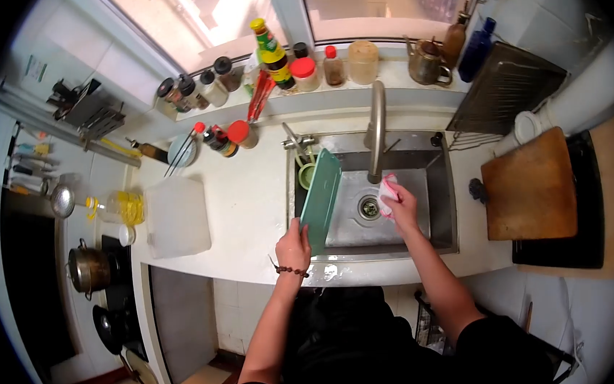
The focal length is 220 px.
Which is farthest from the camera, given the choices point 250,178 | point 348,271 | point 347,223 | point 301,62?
point 347,223

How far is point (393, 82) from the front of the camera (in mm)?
613

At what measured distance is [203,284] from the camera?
1.50 metres

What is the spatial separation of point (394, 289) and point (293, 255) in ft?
3.80

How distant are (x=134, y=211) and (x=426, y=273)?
1164 millimetres

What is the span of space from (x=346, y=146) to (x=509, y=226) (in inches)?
25.03

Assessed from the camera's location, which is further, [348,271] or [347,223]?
[347,223]

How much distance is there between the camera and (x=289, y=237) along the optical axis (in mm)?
489

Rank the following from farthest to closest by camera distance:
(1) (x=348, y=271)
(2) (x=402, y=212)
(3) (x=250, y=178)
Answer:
(3) (x=250, y=178), (1) (x=348, y=271), (2) (x=402, y=212)

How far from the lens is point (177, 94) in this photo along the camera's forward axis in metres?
0.64

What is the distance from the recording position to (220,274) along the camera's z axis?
0.75 metres

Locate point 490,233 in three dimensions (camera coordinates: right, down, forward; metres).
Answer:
(0.638, 0.144, 0.574)

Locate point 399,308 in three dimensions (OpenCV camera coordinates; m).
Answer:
(0.613, 0.781, 1.251)

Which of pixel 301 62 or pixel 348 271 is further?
pixel 348 271

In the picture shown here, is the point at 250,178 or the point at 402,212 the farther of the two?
the point at 250,178

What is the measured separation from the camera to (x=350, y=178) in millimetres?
925

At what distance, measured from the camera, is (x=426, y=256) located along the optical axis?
438 mm

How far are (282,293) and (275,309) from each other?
3.8 centimetres

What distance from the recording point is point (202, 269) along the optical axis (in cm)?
75.1

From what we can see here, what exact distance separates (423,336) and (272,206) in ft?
4.38

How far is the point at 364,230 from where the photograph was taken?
91.6 centimetres

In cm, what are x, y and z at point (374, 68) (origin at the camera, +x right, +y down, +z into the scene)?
(19.4, -36.5, 56.6)

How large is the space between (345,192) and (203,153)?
64.0cm
